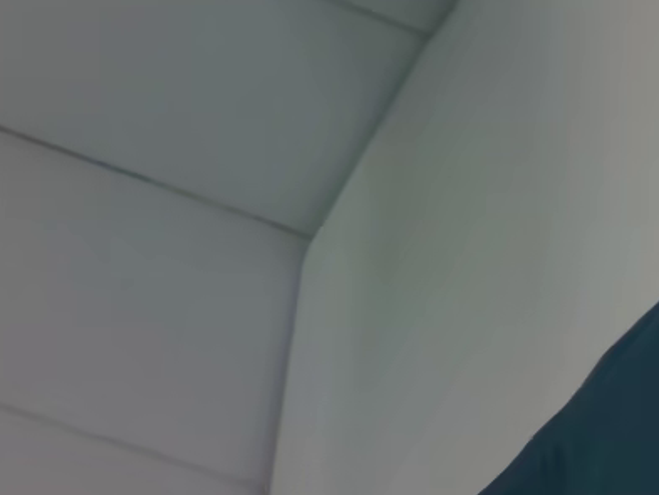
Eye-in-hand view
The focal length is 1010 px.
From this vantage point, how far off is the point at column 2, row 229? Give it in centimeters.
The camera is 120.9 cm from the point at column 2, row 229.
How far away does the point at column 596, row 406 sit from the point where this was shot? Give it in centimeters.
Depth: 53.1 cm.
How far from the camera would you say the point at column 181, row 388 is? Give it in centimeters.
116.8 cm from the camera.
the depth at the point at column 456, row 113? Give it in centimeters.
93.9 cm from the camera.
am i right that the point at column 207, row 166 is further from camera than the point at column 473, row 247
yes
